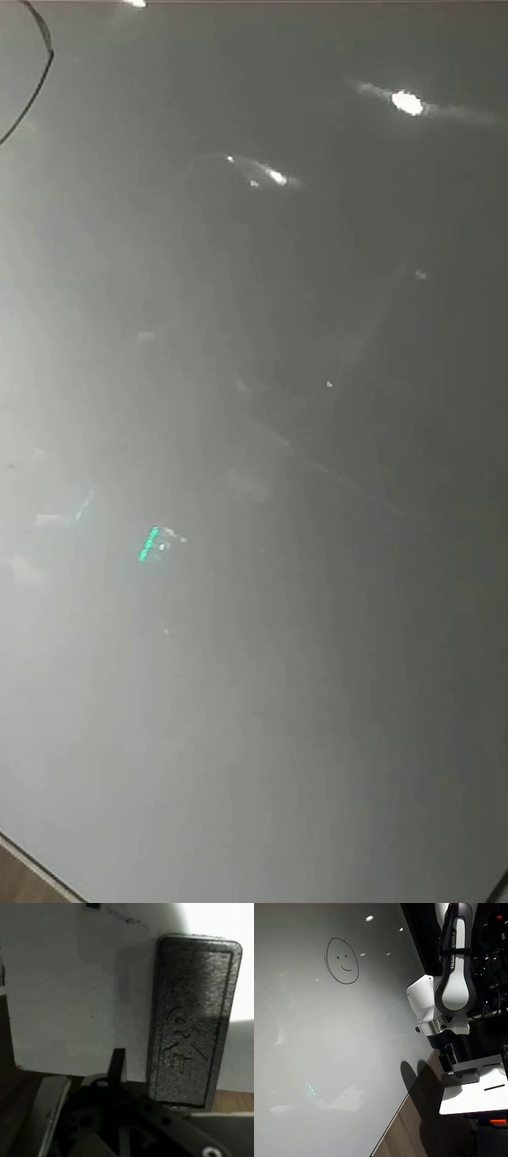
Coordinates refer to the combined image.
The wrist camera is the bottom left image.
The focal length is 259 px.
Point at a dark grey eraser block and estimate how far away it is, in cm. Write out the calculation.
Pixel: (190, 1009)
Edge pixels: (180, 1106), (201, 936)
Apparent size = √((201 − 180)² + (1106 − 936)²) = 171 px
Actual size ≈ 12.7 cm
Depth = focal length × actual size ÷ apparent size = 259 × 12.7 ÷ 171 = 19.2 cm
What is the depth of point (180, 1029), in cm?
18.6
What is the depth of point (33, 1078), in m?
0.49
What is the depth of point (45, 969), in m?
0.20
